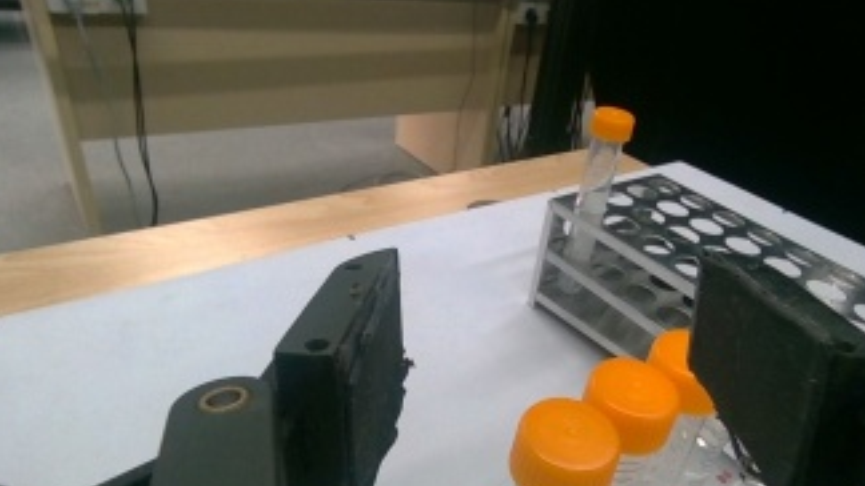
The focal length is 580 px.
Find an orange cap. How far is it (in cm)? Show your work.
Position in the image: (564, 447)
Edges: (516, 440), (614, 468)
Span in the image = sqrt((614 - 516)^2 + (468 - 440)^2) = 102 px
Real span ≈ 1.9 cm
Depth = focal length * real span / span in the image = 580 * 1.9 / 102 = 10.8 cm
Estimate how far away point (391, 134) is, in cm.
254.3
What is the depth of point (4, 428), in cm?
23.7
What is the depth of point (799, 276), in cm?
28.6
